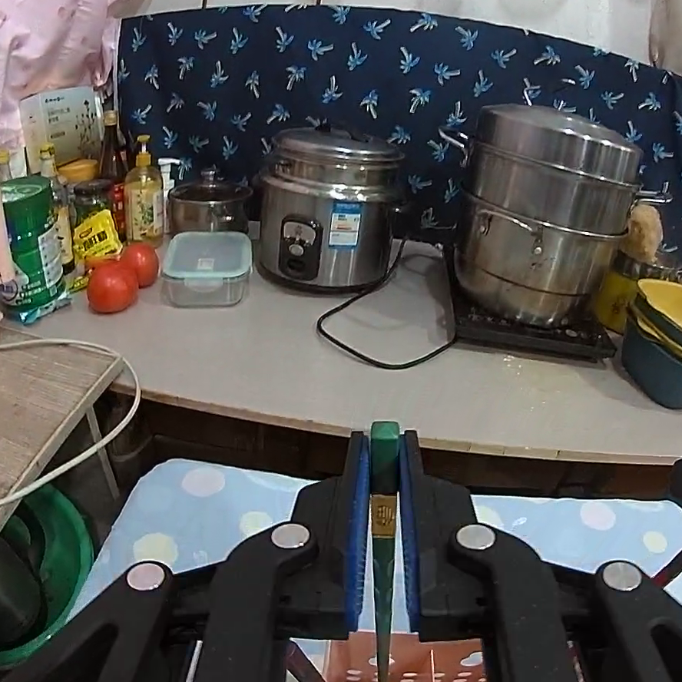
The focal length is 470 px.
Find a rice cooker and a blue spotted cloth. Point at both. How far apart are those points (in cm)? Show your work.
Rice cooker: pixel (333, 184), depth ≈ 72.6 cm
Blue spotted cloth: pixel (210, 84), depth ≈ 91.3 cm
Gap in the image plane ≈ 44.1 cm
Depth gap = 91.3 - 72.6 = 18.7 cm
Distance = √(gap in the image plane² + depth gap²) = √(44.1² + 18.7²) = 47.9 cm
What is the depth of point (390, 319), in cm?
77.9
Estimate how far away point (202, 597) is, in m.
0.06
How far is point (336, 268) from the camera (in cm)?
78.4
